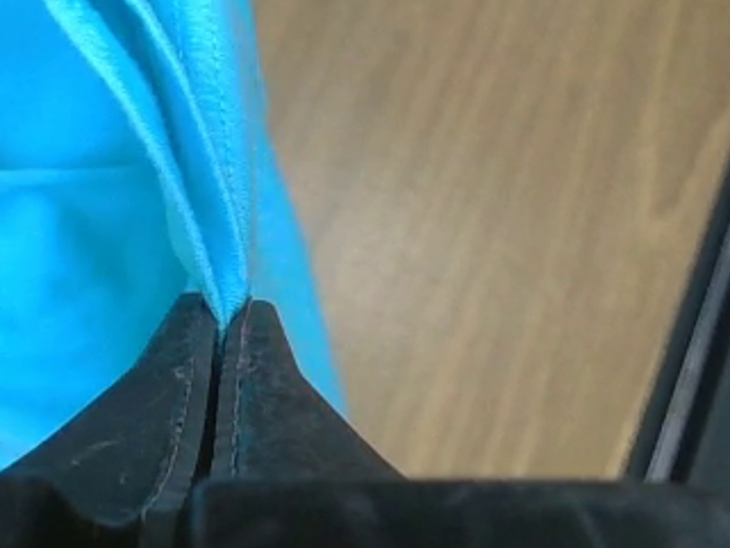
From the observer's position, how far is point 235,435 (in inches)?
3.42

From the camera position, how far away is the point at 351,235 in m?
0.248

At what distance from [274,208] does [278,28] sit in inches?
2.04

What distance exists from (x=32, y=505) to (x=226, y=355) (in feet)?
0.241

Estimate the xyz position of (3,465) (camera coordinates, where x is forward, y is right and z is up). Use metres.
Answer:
(0.206, -0.086, -0.045)

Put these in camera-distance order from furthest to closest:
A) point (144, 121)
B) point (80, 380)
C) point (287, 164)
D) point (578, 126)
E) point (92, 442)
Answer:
1. point (578, 126)
2. point (287, 164)
3. point (80, 380)
4. point (144, 121)
5. point (92, 442)

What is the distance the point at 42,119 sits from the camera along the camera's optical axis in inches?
8.45

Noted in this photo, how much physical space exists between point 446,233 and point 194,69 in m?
0.129

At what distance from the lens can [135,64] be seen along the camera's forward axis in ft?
0.465

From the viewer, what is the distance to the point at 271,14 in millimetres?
246

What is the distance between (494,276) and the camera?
26.2 centimetres

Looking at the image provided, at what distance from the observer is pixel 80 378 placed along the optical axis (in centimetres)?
21.2

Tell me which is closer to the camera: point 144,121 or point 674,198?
point 144,121

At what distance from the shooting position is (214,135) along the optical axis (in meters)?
0.141

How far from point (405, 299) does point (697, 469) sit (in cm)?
10.4

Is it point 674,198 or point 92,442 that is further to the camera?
point 674,198

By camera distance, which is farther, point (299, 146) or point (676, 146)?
point (676, 146)

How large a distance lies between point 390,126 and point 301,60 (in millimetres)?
32

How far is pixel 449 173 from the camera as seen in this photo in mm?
260

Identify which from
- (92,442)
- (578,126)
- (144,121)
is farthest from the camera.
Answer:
(578,126)

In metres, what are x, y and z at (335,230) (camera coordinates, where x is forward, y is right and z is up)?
(0.247, -0.009, 0.012)

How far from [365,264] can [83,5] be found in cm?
12.5

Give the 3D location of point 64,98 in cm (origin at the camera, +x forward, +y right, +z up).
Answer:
(21.7, -7.6, 4.4)
